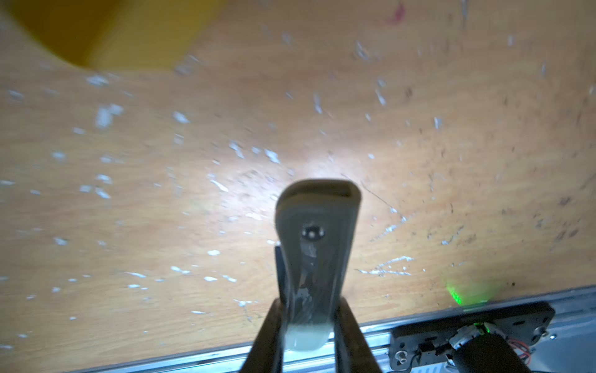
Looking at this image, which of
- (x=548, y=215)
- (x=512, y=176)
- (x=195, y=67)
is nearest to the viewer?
(x=195, y=67)

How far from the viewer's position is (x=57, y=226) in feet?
0.51

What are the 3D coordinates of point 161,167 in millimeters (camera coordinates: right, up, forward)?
(-98, 13, 144)

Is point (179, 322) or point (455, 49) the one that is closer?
point (455, 49)

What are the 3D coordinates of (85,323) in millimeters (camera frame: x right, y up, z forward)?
(-211, -123, 201)

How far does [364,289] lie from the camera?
0.711 feet

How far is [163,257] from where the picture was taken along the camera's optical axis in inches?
6.95

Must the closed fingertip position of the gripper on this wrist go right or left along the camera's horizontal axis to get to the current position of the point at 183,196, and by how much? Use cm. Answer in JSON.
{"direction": "left", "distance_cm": 8.9}

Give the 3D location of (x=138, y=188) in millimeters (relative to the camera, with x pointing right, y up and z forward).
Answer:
(-118, -1, 149)

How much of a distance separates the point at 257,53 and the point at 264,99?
0.077 feet

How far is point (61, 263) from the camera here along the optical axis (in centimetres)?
16.9

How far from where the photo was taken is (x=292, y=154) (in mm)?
149

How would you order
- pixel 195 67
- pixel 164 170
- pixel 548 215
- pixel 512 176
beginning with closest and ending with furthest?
pixel 195 67 < pixel 164 170 < pixel 512 176 < pixel 548 215

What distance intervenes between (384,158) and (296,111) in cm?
7.3

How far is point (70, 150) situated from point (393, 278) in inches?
10.88

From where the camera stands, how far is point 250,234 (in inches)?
6.89

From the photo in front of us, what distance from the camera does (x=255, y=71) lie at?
4.92 inches

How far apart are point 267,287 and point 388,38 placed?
0.21m

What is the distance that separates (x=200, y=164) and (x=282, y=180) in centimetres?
5.8

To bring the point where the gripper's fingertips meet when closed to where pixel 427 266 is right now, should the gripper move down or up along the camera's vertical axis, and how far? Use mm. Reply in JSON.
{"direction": "down", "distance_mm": 24}

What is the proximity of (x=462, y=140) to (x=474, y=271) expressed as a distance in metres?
0.15

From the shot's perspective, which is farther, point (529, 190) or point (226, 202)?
point (529, 190)

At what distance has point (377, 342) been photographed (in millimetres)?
260

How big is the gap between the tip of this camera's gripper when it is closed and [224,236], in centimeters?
10.3

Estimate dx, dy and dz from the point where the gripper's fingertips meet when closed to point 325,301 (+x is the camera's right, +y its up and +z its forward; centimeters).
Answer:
(0.8, 1.2, -1.9)

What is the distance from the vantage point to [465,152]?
6.37 inches

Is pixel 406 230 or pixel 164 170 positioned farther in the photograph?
pixel 406 230
